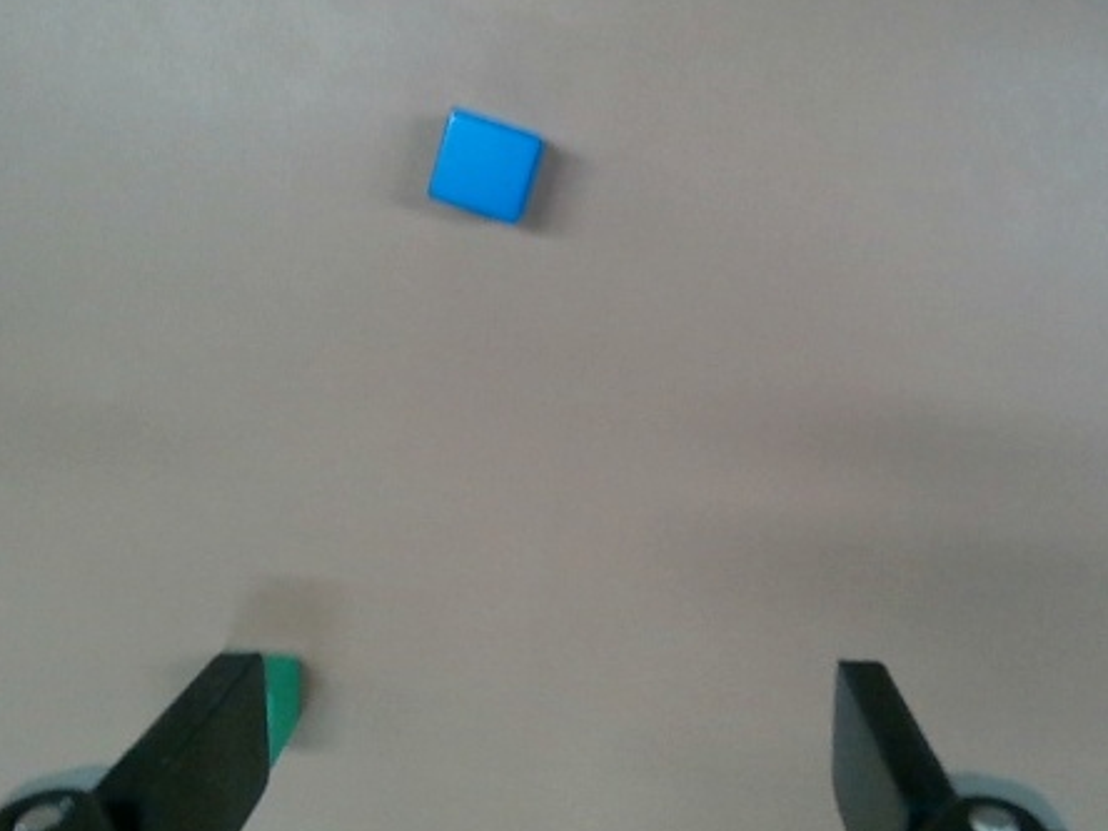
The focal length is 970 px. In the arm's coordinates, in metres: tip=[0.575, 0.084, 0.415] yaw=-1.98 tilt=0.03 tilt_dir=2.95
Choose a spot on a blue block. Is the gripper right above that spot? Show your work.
Blue block: at (487, 160)
Spot straight below the gripper: (596, 334)
Gap right in the picture ~ -0.053 m
Gap up in the picture ~ 0.100 m
Picture right, in the arm's axes = (cos(yaw), sin(yaw)) = (cos(-1.98), sin(-1.98)) = (-0.398, -0.917)
Picture up, in the arm's axes = (-sin(yaw), cos(yaw)) = (0.917, -0.398)
Move = gap right * picture right + gap up * picture up = -0.053 * (-0.398, -0.917) + 0.100 * (0.917, -0.398) = (0.113, 0.009) m
Goal = tip + move = (0.575, 0.084) + (0.113, 0.009) = (0.688, 0.093) m
Distance to move = sqrt(0.113**2 + 0.009**2) = 0.113 m
Lined up (within 0.02 m)? 0.113 >= 0.02, so no
